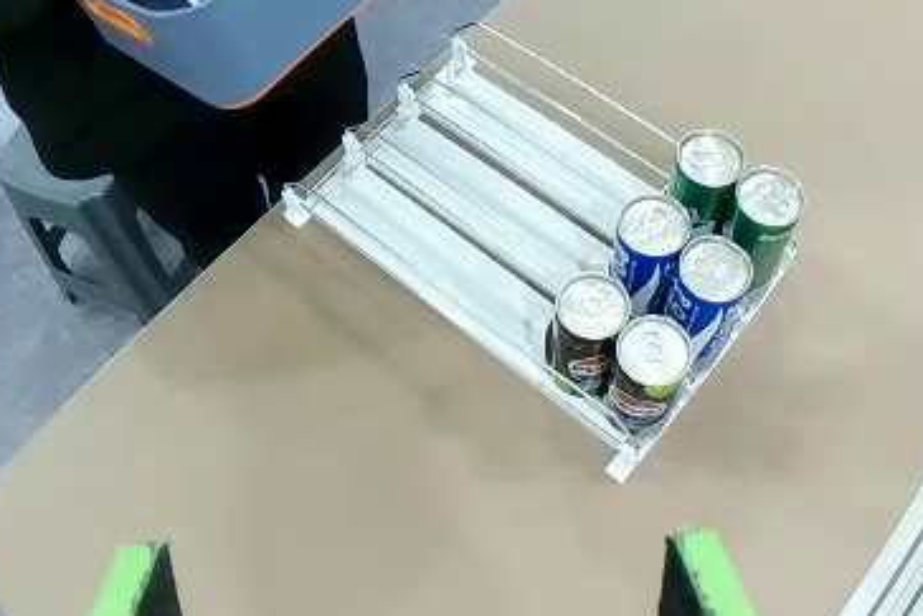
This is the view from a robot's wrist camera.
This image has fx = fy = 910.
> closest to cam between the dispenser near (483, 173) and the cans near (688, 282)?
cans
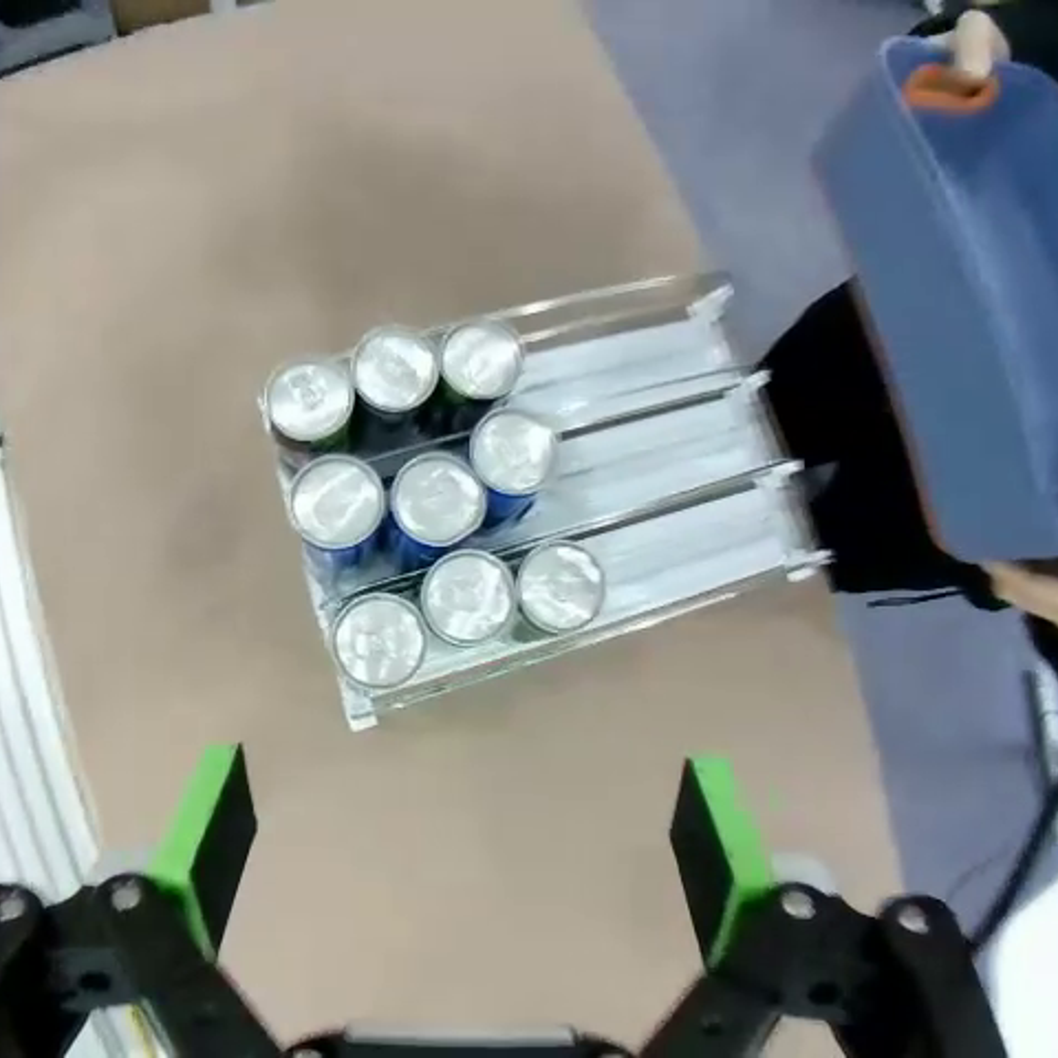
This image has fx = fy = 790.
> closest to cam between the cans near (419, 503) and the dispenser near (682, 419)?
cans
